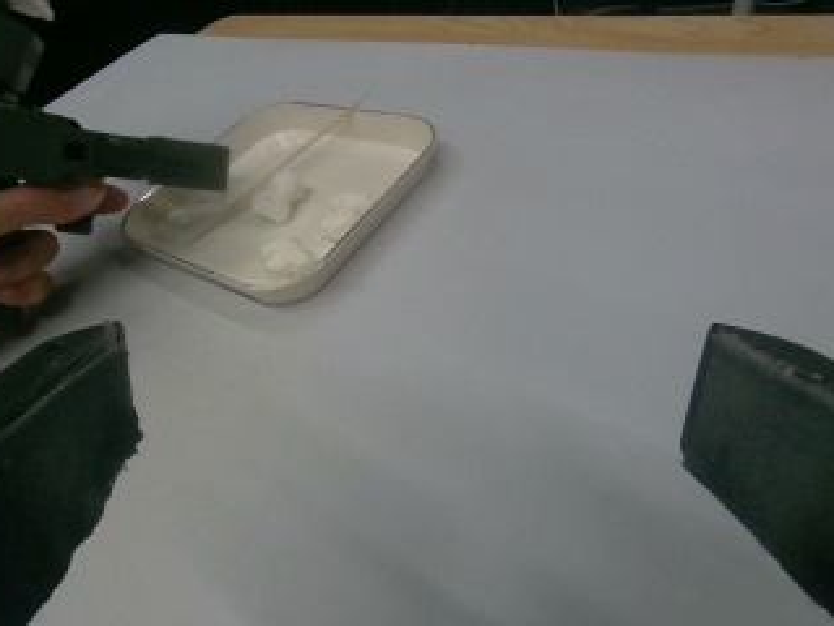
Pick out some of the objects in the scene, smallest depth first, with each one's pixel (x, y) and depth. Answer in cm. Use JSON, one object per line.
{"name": "white cotton ball", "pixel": [285, 256], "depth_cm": 29.0}
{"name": "white cotton ball", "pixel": [342, 212], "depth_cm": 29.1}
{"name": "white cotton ball", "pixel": [267, 204], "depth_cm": 31.5}
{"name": "white cotton ball", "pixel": [287, 183], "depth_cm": 31.8}
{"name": "white metal tray", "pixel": [353, 165], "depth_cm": 33.9}

